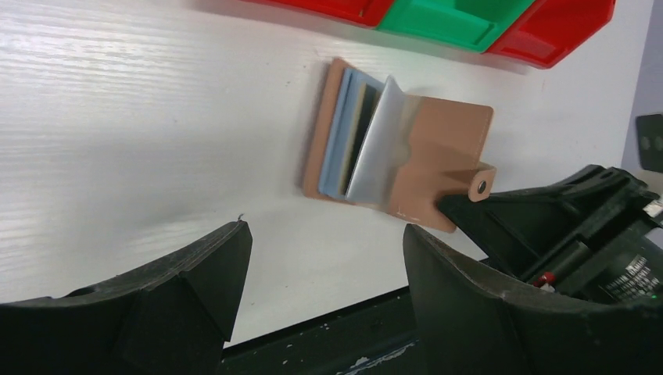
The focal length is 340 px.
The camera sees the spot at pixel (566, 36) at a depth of 336 millimeters.
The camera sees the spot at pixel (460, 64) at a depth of 331 millimeters.
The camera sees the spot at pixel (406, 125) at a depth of 269 millimeters.
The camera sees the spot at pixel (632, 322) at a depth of 37 millimeters.
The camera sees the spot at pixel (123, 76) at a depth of 187 millimeters.
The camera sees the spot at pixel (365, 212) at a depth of 303 millimeters.
